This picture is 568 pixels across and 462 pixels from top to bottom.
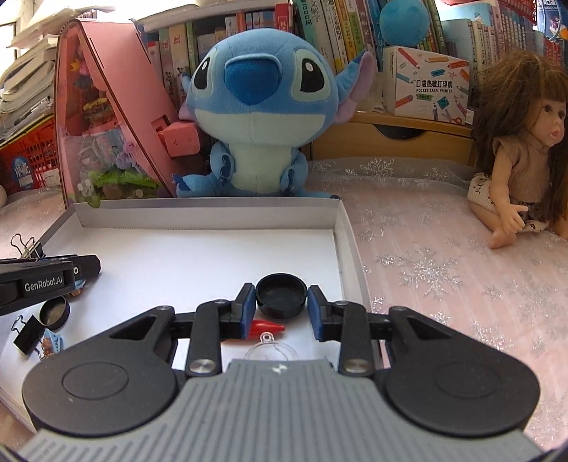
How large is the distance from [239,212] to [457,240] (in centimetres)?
21.5

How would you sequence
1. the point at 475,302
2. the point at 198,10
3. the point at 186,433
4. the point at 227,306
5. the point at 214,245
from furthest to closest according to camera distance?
the point at 198,10
the point at 214,245
the point at 475,302
the point at 227,306
the point at 186,433

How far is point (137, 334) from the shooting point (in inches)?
2.89

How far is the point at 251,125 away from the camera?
0.690ft

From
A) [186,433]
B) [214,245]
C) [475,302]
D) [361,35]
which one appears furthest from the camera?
[361,35]

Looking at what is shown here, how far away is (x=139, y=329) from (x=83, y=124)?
0.284m

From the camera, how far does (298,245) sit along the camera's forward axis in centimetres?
22.2

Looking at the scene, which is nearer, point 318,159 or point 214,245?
point 214,245

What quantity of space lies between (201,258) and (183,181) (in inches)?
3.08

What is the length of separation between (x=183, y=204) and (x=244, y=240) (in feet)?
0.221

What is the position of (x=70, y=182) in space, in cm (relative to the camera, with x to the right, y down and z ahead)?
(-26.6, -5.5, 25.3)

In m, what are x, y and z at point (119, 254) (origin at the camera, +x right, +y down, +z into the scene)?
(-0.154, 0.027, 0.217)

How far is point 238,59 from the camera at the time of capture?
0.180 meters

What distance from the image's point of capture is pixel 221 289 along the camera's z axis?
18.6cm

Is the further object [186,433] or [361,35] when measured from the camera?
[361,35]

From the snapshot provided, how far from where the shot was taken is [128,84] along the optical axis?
0.214 meters

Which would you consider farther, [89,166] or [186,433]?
[89,166]

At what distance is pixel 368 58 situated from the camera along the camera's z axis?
24.3 cm

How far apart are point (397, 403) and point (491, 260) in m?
0.234

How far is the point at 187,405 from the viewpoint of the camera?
0.042 meters

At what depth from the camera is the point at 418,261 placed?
0.665 ft

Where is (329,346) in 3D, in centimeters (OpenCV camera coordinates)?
(2.9, 7.2, 14.7)

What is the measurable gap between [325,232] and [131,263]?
6.97 inches
